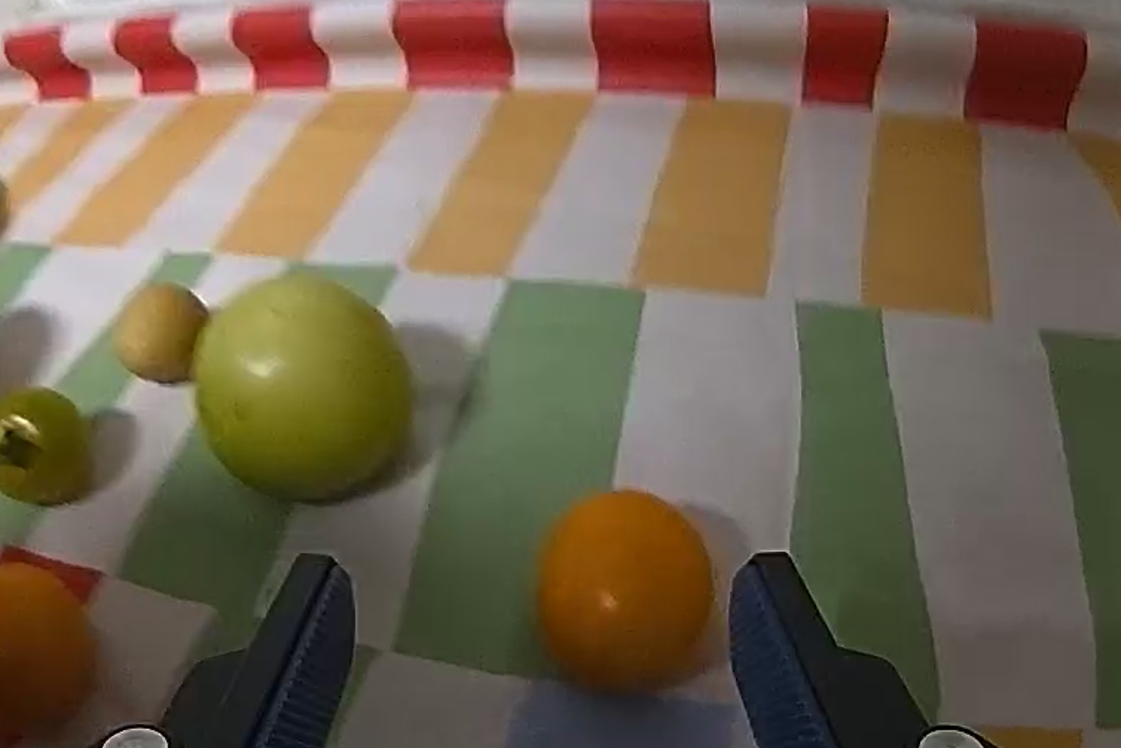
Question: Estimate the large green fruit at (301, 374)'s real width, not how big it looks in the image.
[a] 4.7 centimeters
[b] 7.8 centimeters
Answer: a

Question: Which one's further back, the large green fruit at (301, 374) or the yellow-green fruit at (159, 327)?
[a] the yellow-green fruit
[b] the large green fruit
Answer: a

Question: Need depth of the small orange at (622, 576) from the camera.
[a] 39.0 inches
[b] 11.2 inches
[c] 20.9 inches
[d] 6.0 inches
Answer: d

